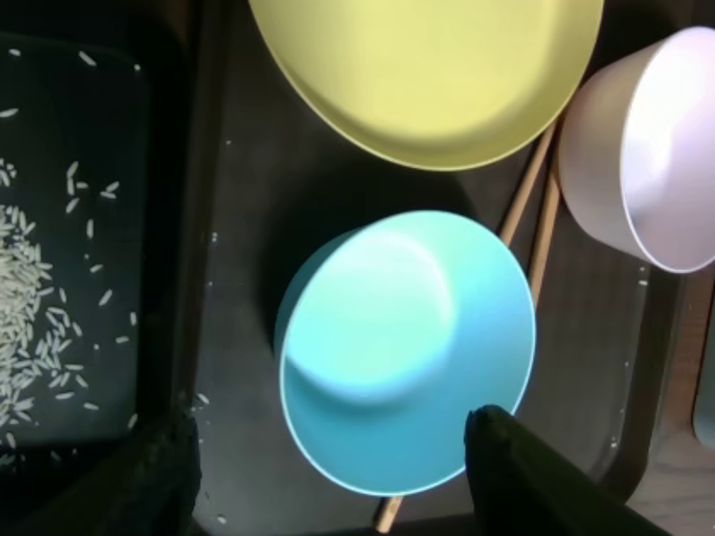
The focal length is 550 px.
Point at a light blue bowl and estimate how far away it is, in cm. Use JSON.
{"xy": [405, 331], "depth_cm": 26.7}
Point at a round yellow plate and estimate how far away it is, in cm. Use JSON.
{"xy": [428, 27], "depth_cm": 25.8}
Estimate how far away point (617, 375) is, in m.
0.340
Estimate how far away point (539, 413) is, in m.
0.319
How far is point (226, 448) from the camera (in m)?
0.248
